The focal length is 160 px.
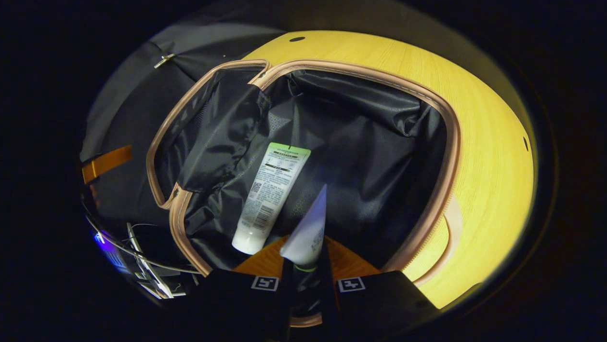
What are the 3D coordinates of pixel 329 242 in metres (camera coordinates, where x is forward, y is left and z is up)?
(0.120, -0.023, -0.070)

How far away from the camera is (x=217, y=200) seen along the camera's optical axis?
18.4 cm

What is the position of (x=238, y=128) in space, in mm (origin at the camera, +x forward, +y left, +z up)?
(168, 78, 59)

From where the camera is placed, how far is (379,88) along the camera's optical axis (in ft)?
0.44

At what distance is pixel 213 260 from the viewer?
12.9cm

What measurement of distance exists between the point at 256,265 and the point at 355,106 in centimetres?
20.8

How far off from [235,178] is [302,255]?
142 mm

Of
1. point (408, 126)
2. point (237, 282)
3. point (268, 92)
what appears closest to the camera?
point (237, 282)

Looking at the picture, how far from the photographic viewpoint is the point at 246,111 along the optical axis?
0.17m

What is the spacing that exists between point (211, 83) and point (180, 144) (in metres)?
0.15

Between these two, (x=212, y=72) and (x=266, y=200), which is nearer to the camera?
(x=266, y=200)

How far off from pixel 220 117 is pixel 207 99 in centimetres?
12.4

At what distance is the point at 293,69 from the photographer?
0.550 ft

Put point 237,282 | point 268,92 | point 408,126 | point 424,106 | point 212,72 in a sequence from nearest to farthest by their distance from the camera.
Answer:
point 237,282 → point 424,106 → point 408,126 → point 268,92 → point 212,72

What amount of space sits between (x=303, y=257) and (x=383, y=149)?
14.3cm

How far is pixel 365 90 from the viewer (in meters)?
0.14

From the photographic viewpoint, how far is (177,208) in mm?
137

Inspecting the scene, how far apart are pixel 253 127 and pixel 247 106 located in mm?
33

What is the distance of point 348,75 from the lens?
14.7cm

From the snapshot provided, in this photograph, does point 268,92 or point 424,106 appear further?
point 268,92

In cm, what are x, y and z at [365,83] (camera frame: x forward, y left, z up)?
(14.2, -7.2, 11.6)

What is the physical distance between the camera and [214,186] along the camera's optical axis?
179 mm

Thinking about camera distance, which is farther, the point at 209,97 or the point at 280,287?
the point at 209,97
